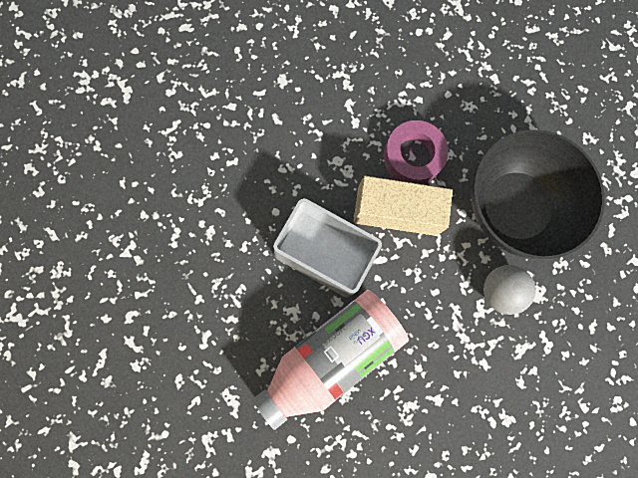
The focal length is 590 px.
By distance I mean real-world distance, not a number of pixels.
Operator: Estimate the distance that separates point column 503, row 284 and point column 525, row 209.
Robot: approximately 0.090 m
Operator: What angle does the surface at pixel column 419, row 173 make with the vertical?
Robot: approximately 88°
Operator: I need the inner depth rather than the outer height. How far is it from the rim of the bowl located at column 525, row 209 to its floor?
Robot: approximately 0.046 m
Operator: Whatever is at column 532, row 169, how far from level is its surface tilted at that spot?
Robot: approximately 45°
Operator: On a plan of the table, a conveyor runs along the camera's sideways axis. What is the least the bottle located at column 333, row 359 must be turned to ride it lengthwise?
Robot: approximately 38°
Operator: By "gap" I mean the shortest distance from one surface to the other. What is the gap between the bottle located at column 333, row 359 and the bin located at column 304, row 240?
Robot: approximately 0.004 m
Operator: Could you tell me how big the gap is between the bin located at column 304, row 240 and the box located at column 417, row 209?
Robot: approximately 0.011 m
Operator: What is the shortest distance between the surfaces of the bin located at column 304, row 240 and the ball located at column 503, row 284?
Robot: approximately 0.098 m
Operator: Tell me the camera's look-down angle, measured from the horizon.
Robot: approximately 79°
